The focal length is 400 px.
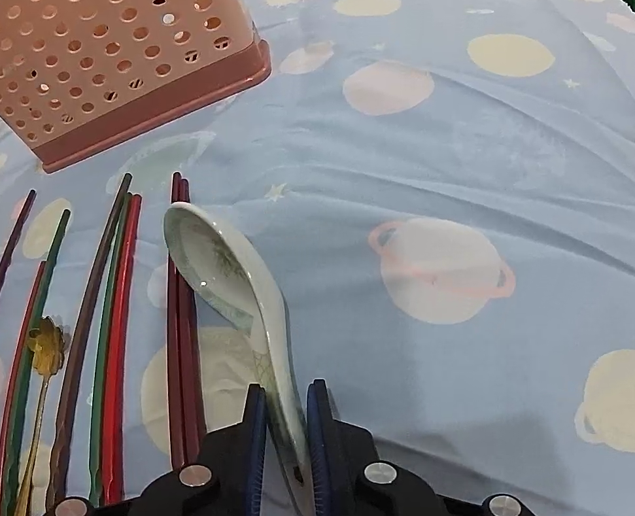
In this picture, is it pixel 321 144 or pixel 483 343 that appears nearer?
pixel 483 343

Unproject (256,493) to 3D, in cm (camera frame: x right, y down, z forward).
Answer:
(-1.1, 4.5, 6.8)

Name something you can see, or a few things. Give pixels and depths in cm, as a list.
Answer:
- glazed white ceramic soup spoon (230, 276): 14.0 cm

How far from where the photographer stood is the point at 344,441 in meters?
0.08

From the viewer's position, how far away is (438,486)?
0.10 metres

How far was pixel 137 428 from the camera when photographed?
0.422 ft

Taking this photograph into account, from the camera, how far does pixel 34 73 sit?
7.40 inches

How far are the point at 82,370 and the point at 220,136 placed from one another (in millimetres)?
135

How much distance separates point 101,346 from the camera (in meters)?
0.15

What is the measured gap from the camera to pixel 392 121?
180 mm

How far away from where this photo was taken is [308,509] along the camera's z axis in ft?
0.33

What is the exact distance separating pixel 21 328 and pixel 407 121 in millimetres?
219

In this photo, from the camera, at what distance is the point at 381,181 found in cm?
16.1

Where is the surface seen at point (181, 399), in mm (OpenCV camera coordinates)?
(-47, 49, 129)

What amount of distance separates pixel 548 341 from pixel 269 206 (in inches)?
4.66

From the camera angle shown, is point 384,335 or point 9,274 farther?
point 9,274

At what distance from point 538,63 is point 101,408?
275 mm

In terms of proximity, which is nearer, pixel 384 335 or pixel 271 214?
pixel 384 335
